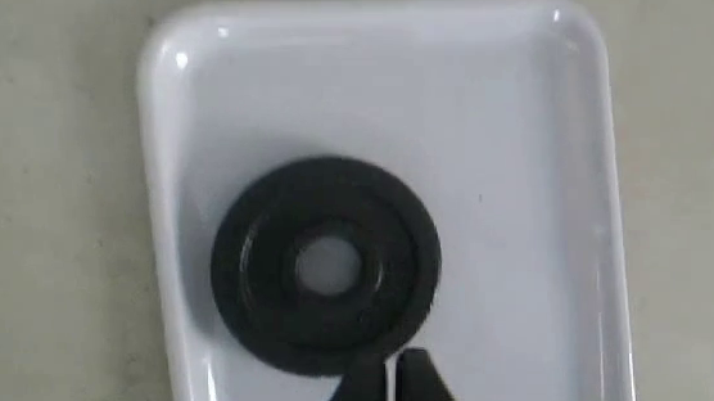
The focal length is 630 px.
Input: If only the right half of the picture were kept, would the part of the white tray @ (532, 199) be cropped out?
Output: no
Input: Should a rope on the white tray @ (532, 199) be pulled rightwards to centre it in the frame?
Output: no
